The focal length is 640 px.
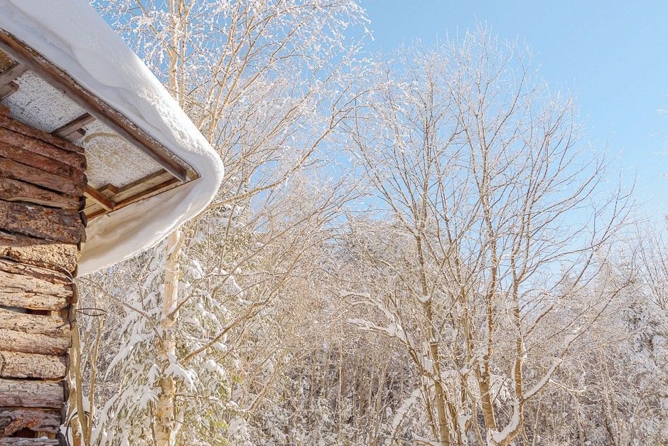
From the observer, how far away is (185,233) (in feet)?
32.1

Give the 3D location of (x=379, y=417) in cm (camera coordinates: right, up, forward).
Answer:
(155, -801, 2959)

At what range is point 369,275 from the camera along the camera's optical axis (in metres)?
12.0

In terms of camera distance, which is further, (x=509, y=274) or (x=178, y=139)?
(x=509, y=274)

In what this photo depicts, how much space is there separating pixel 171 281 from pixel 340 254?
248 inches

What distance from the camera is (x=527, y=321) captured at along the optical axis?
10.9 m

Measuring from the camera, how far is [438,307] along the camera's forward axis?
1083 cm

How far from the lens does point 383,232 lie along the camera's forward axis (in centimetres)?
1233

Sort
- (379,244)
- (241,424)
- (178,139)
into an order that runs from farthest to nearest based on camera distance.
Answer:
(241,424) → (379,244) → (178,139)

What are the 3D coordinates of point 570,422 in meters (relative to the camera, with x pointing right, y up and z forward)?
(10.49, -8.84, 33.56)

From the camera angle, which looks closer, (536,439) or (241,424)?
(241,424)

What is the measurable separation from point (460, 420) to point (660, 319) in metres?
16.8

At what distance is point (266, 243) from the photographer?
11013mm

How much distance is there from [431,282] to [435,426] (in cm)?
321

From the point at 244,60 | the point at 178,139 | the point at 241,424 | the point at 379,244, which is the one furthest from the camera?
the point at 241,424

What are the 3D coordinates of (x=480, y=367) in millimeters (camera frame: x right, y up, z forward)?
(1959, -1960, 10029)

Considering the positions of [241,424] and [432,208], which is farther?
[241,424]

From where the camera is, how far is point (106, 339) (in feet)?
46.5

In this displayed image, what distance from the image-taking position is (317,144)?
10.4 m

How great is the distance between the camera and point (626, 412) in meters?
29.2

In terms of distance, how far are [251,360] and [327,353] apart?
11190 millimetres

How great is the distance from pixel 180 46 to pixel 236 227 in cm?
413

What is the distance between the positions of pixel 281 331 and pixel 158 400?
9.19 meters
